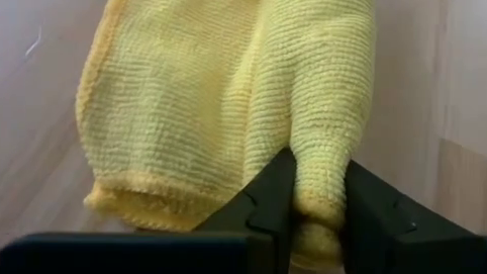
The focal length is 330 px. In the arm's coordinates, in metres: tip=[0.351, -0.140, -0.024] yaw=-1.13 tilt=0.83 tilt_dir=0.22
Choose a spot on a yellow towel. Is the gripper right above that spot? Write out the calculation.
Yellow towel: pixel (226, 77)
Going straight down, the gripper lands at: (316, 169)
Gap right in the image ~ -0.032 m
Gap up in the image ~ 0.035 m
Image right, in the arm's axes = (cos(yaw), sin(yaw)) = (cos(-1.13), sin(-1.13)) = (0.427, -0.904)
Image up, in the arm's axes = (-sin(yaw), cos(yaw)) = (0.904, 0.427)
Move = gap right * image right + gap up * image up = -0.032 * (0.427, -0.904) + 0.035 * (0.904, 0.427) = (0.018, 0.044) m
New position = tip + move = (0.351, -0.140) + (0.018, 0.044) = (0.369, -0.096) m
Length of the move = sqrt(0.018**2 + 0.044**2) = 0.048 m
Lined up (within 0.02 m)? 0.048 >= 0.02, so no
